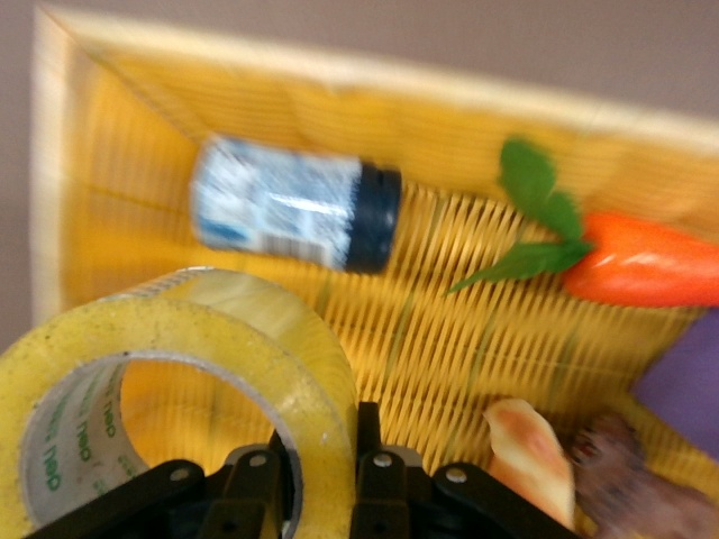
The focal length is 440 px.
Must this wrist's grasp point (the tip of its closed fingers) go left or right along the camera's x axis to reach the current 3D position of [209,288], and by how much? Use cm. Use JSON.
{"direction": "left", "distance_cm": 3.4}

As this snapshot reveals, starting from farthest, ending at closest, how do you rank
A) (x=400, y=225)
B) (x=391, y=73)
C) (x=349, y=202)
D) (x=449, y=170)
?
(x=400, y=225) > (x=449, y=170) > (x=349, y=202) > (x=391, y=73)

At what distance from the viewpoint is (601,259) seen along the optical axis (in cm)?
18.4

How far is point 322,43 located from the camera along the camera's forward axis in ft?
0.671

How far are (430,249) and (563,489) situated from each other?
0.441ft

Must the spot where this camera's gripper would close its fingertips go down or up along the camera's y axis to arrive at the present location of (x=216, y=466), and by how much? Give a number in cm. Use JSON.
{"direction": "down", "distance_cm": 5.2}

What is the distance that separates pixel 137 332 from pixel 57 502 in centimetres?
6.7

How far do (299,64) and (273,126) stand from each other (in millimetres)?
40

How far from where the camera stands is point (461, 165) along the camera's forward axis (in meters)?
0.184

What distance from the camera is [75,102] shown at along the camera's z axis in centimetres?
15.4

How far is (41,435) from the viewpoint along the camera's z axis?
0.413 ft

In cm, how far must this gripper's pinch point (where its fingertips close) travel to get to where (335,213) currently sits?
8.2

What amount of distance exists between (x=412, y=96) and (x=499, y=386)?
16.0 centimetres

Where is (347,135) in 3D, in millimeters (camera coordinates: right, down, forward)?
(-6, -55, 176)

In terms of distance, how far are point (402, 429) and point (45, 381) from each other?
175 mm

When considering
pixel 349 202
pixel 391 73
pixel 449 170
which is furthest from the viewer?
pixel 449 170

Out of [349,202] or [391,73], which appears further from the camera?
[349,202]

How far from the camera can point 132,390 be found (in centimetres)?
21.5

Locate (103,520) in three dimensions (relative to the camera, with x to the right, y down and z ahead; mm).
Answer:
(-56, 54, 94)

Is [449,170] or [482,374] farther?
[482,374]

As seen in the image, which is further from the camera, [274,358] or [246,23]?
[246,23]

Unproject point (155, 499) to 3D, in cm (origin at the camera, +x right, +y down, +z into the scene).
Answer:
(-4.8, 5.3, 10.1)

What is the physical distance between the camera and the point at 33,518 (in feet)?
0.400

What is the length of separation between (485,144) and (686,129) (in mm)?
65

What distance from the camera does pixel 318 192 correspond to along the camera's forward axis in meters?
0.169

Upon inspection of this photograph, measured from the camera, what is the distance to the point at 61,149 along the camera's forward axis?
15.4 cm

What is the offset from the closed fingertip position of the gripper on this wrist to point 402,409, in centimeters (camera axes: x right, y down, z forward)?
(3.3, 1.6, 7.4)
